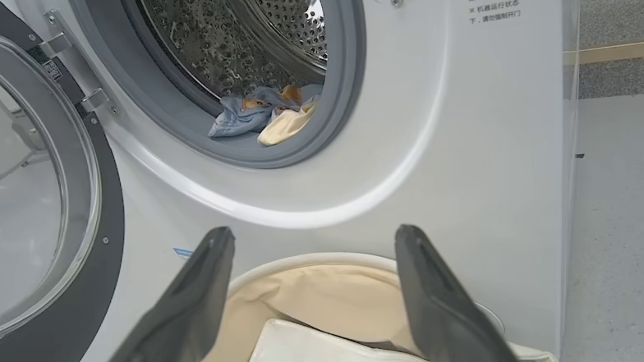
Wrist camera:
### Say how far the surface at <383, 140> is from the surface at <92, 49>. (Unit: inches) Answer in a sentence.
They're about 14 inches apart.

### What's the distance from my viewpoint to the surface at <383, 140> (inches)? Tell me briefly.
Approximately 15 inches.

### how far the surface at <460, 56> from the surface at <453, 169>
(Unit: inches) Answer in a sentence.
It's about 4 inches.

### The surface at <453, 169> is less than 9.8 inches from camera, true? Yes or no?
no

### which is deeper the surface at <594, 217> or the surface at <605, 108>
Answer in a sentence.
The farther one is the surface at <605, 108>.

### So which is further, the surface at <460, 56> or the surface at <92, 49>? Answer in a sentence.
I'd go with the surface at <92, 49>.

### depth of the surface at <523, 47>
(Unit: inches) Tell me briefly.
About 10 inches from the camera.

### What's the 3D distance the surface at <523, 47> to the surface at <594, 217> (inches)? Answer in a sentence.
They're about 20 inches apart.

